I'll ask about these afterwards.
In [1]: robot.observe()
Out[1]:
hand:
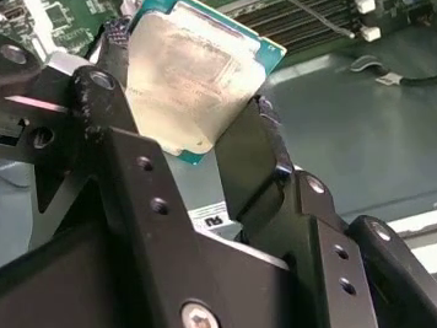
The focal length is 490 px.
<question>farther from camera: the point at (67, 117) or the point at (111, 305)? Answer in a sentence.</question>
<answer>The farther one is the point at (67, 117).</answer>
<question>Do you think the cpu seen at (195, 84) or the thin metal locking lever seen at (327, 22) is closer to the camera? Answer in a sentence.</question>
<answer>I'd say the cpu.</answer>
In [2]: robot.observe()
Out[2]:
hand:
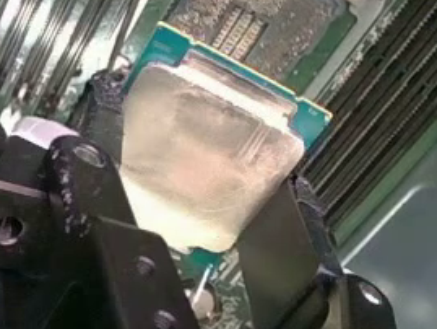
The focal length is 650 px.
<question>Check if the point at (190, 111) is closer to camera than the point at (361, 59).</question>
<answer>yes</answer>
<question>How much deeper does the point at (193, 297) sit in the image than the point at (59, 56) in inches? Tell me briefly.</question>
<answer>2.3 in behind.</answer>
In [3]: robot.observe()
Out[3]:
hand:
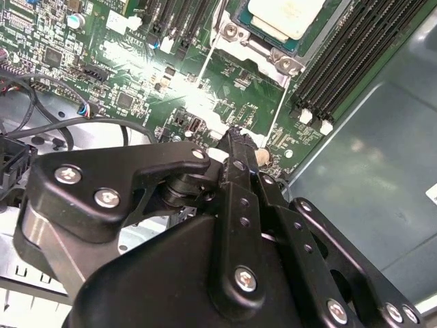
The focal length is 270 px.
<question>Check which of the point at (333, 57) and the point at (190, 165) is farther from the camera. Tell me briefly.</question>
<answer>Probably the point at (333, 57).</answer>
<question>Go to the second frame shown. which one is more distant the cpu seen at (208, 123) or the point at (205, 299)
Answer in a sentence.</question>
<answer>The point at (205, 299) lies farther out.</answer>
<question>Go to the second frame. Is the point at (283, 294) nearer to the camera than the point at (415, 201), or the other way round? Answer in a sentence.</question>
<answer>The point at (283, 294) sits closer.</answer>
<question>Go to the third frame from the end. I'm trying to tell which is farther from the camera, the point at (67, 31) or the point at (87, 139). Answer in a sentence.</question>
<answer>The point at (67, 31), it's more distant.</answer>
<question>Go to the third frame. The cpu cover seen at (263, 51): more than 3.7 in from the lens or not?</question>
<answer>yes</answer>
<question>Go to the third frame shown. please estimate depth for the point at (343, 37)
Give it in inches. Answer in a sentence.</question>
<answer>The camera is 7.4 in from the point at (343, 37).</answer>
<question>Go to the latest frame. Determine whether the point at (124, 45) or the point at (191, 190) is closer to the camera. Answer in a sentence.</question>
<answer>It looks like the point at (191, 190) is nearer.</answer>
